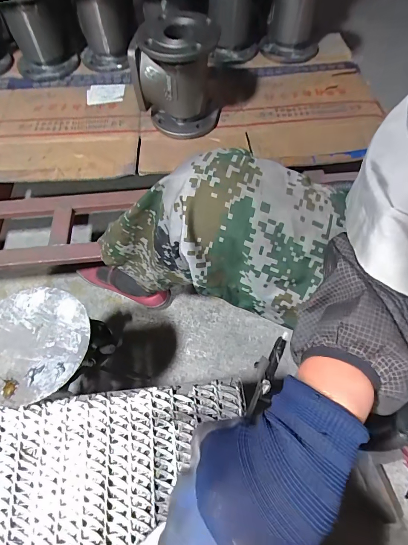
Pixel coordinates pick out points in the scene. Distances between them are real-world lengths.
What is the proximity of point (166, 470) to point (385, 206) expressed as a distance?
39.7cm

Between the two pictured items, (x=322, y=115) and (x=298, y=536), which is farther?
(x=322, y=115)

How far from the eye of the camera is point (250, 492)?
17.5 cm

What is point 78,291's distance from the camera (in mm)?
733

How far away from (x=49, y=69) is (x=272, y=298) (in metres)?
0.933

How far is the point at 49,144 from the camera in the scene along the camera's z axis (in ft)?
2.421

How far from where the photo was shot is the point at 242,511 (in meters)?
0.169

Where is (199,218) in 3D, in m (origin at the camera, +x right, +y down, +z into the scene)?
(-0.004, -0.054, 0.308)

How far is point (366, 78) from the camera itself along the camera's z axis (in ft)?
2.752

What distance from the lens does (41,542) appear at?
368 mm

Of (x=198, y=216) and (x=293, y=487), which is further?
(x=198, y=216)

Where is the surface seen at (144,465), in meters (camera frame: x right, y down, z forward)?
(-0.078, 0.253, 0.403)

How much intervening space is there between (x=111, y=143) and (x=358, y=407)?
2.513 ft

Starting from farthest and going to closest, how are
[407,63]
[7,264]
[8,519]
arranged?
[407,63] → [7,264] → [8,519]

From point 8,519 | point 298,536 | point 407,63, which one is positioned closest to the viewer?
point 298,536

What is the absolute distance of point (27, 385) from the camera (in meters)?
0.402

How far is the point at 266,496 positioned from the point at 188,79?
0.746 meters

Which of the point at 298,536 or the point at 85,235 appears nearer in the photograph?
the point at 298,536

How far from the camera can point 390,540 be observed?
52.3 centimetres

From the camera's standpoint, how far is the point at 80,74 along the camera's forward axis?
88.6 cm

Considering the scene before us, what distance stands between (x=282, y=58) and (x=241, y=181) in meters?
0.853

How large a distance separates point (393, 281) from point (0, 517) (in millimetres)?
517

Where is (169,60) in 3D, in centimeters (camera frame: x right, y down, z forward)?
(-7.1, -42.8, 61.9)
